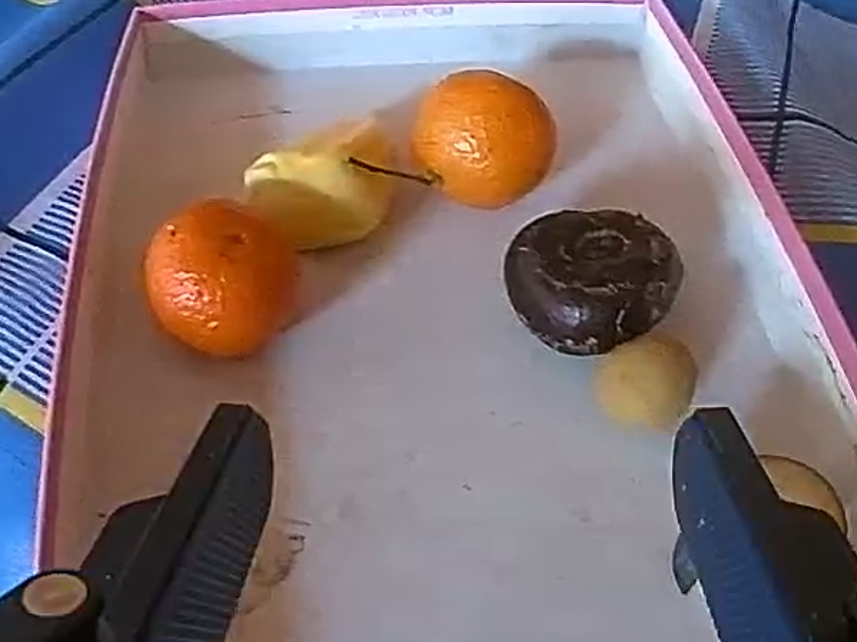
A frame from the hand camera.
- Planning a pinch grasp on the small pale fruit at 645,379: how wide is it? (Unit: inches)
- 1.0 in.
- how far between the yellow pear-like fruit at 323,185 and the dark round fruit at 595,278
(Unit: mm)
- 75 mm.
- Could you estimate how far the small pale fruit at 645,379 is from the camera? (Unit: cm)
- 20.2 cm.
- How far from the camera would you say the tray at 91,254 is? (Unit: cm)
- 21.5 cm.
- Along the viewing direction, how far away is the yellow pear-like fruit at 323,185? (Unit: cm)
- 23.2 cm.
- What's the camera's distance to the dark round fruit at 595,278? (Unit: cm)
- 21.7 cm.
